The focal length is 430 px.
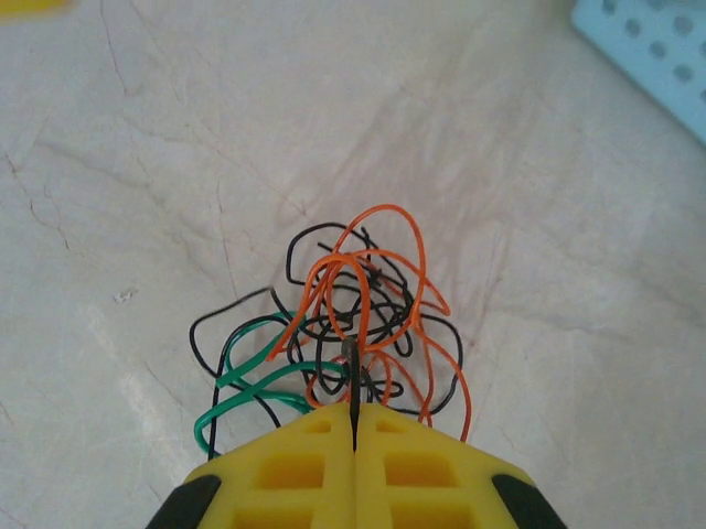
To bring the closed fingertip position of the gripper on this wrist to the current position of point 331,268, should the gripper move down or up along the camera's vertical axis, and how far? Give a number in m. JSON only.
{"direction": "up", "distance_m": 0.034}

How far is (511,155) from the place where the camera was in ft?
0.672

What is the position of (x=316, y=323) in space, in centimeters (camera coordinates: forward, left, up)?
(18.8, 1.4, -2.5)

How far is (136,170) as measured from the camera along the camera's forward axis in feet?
0.692

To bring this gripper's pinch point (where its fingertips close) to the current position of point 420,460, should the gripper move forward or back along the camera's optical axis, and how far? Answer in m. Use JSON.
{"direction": "back", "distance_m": 0.022}

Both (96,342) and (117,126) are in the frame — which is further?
(117,126)

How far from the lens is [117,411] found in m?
0.189

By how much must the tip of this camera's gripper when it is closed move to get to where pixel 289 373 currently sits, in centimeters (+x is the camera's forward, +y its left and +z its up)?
(9.6, 2.7, -1.2)

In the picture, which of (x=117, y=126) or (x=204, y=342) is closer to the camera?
(x=204, y=342)

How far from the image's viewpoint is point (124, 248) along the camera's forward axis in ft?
0.667

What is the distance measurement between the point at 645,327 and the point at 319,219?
152 millimetres

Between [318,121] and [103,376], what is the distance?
0.506ft

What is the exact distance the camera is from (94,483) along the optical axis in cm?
18.3

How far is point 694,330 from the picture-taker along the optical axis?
7.32 inches

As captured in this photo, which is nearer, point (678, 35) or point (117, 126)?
point (678, 35)

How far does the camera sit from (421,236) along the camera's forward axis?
7.83 inches

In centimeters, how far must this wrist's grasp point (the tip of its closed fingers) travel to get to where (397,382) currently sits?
9.6

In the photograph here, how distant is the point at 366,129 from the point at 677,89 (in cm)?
13.9

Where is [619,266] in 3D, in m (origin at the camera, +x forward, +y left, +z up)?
(0.193, -0.122, 0.000)

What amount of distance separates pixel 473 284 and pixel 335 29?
0.485ft

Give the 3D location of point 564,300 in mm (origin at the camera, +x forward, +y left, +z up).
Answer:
(191, -96, -15)

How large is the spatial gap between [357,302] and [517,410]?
0.268ft

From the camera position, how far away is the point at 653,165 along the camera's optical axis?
201 mm

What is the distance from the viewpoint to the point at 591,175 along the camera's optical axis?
0.661 feet
